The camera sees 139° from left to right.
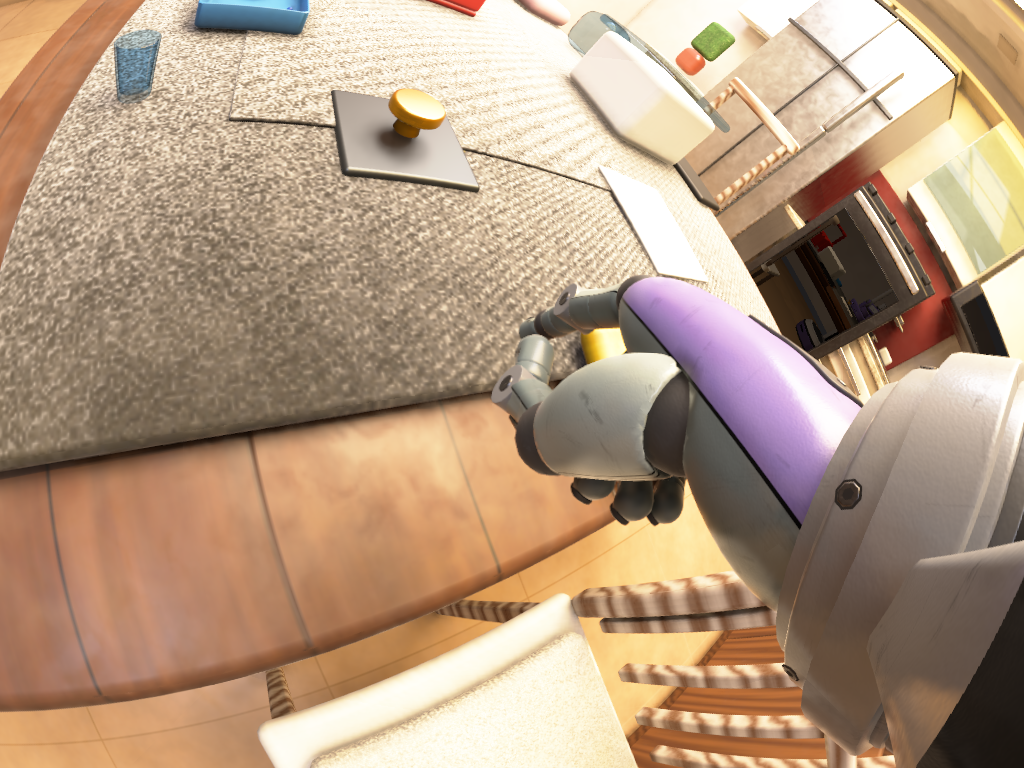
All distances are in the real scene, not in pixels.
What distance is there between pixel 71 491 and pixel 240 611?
115mm

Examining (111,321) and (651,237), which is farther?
(651,237)

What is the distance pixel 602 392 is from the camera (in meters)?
0.088

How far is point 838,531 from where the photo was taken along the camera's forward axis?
38 mm

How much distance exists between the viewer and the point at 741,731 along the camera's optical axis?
1.241ft

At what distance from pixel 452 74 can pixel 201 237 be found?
0.446m

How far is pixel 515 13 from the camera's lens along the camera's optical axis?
91.9cm

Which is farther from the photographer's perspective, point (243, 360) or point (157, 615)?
point (243, 360)

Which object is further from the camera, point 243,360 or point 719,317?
point 243,360

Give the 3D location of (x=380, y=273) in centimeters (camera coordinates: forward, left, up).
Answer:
(28.1, 9.3, 7.8)

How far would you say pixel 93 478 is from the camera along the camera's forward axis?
139mm

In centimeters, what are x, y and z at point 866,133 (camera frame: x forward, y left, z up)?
(137.0, -186.3, 131.6)

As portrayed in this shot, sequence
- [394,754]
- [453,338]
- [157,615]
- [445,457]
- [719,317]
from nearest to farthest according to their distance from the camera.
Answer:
[719,317] < [157,615] < [445,457] < [453,338] < [394,754]

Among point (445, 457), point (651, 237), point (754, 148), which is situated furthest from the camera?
point (754, 148)

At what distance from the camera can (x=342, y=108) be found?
0.321m

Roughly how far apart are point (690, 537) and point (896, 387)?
5.983ft

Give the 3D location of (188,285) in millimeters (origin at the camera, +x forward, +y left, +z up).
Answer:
(196, 194, 59)

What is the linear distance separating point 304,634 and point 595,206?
0.546 meters

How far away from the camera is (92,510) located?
0.133m

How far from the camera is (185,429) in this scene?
0.560 ft

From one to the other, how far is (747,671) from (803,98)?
2.667 metres

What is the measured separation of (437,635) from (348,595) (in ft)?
2.888

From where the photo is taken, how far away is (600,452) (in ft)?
0.295
